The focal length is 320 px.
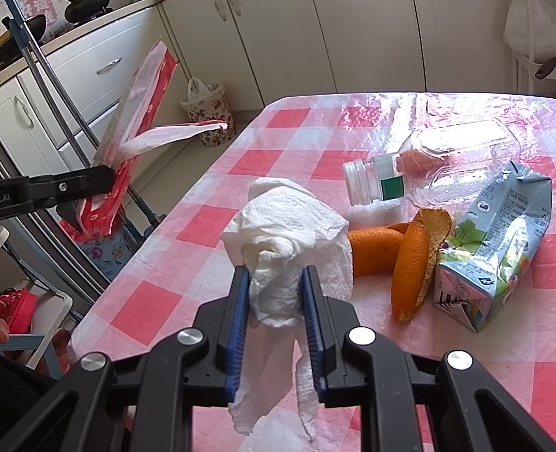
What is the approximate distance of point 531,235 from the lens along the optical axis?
0.541 ft

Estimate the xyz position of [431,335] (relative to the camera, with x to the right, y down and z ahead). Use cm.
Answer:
(10.1, 7.4, 18.4)

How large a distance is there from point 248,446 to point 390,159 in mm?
242

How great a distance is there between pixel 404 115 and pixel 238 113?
49.58 inches

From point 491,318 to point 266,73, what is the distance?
4.422 feet

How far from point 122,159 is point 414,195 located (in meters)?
0.249

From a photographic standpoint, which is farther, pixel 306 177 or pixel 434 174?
pixel 306 177

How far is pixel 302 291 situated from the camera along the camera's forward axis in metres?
0.116

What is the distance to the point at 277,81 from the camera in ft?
4.270

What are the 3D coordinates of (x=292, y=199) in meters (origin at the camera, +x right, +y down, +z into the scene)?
(0.007, -0.012, 0.145)

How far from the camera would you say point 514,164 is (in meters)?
0.197

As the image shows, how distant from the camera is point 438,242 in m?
0.201

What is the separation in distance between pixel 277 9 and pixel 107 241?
3.392 feet

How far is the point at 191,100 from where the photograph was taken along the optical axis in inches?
51.90

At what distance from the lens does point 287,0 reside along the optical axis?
3.262 feet

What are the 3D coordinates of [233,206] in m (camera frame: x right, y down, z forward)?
(-0.048, -0.021, 0.345)

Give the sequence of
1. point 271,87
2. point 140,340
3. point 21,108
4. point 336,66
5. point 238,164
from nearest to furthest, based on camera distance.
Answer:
point 140,340 → point 238,164 → point 21,108 → point 336,66 → point 271,87

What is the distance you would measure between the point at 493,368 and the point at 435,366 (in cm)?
13.1

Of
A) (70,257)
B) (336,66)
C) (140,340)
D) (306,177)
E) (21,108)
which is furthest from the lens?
(336,66)

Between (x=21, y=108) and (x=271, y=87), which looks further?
(x=271, y=87)

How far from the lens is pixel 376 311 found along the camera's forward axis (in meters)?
0.212

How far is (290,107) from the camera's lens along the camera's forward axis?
49.1cm

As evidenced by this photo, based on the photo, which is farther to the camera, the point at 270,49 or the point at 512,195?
the point at 270,49
